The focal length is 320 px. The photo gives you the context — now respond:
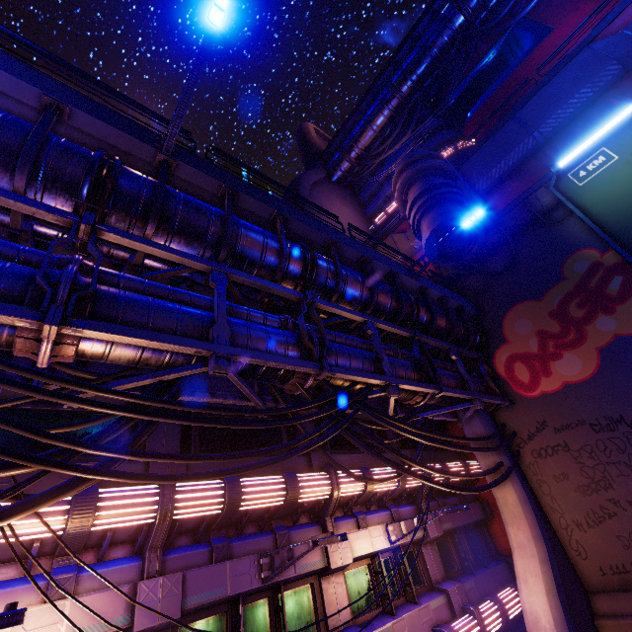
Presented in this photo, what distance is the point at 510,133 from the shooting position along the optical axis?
18406mm

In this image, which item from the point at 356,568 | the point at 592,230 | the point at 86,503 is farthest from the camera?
the point at 592,230

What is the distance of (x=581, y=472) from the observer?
38.0ft

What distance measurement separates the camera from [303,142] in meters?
44.0

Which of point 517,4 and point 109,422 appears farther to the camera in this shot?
point 517,4

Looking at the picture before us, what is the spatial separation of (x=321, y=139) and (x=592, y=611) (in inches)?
2091

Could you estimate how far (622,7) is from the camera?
1585 centimetres

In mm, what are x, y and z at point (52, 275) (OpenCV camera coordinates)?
(-4161, -648, 4996)

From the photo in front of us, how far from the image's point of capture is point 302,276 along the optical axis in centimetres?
866

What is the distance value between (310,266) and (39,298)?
19.3 ft

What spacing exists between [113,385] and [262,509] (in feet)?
18.0

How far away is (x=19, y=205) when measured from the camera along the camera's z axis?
16.8 ft

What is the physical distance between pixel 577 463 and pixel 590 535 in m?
2.30

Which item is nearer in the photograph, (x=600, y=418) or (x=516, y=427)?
(x=600, y=418)

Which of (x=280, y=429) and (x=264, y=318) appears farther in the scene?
(x=280, y=429)

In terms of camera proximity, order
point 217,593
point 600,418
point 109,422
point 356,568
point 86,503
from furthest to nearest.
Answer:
point 600,418 → point 356,568 → point 109,422 → point 217,593 → point 86,503

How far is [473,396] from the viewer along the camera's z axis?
1150cm

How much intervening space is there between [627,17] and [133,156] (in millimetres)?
24097

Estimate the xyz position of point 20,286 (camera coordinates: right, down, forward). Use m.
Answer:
(-4.35, -0.43, 4.64)

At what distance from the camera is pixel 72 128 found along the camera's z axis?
6336mm

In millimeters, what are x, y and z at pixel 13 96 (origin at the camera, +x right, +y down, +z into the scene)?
(-5470, -3971, 5711)

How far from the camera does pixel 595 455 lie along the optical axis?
11.4m

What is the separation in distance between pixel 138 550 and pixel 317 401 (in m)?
5.07
